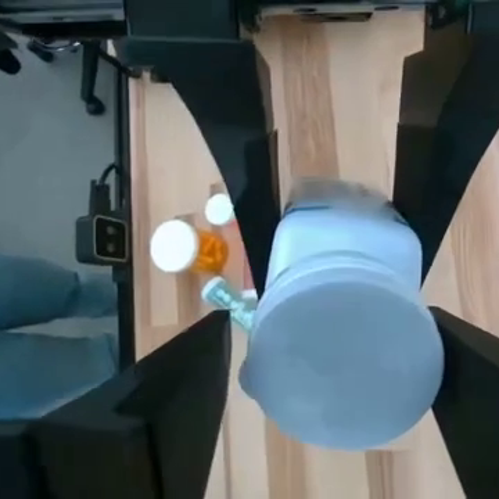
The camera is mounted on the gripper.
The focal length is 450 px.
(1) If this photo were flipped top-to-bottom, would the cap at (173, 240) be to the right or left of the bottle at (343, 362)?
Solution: left
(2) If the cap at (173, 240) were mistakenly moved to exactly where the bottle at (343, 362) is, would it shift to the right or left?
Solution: right
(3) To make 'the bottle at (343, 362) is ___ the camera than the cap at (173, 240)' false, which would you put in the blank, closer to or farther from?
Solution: farther from
